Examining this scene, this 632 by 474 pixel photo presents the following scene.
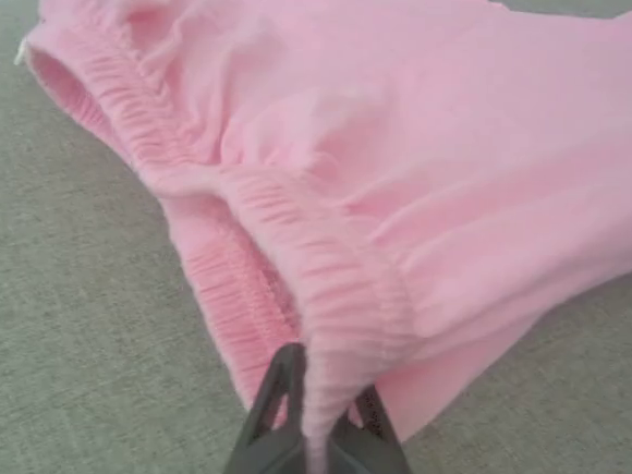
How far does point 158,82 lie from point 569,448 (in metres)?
0.190

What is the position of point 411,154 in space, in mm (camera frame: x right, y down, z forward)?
(33, -28, 189)

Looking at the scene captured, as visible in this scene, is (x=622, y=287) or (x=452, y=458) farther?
(x=622, y=287)

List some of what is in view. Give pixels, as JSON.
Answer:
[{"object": "gathered elastic waistband", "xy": [318, 251]}]

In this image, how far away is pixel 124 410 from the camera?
149 millimetres

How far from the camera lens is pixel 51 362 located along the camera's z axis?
0.158 m

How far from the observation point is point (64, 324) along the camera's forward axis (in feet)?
0.546

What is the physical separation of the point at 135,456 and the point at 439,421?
0.293 feet

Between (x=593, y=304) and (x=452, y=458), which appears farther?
(x=593, y=304)

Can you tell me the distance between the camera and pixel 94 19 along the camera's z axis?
22.3cm

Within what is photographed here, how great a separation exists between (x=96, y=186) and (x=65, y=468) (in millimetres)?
109

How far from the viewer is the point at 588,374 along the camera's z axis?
17.3 centimetres

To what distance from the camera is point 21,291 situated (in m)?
0.174

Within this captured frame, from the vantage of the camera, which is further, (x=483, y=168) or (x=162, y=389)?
(x=483, y=168)

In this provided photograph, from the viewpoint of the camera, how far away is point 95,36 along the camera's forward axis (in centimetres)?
21.7

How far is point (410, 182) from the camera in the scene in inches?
6.97

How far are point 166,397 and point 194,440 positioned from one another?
1.6 cm

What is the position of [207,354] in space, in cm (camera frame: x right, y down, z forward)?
(-3.4, 3.6, 16.3)
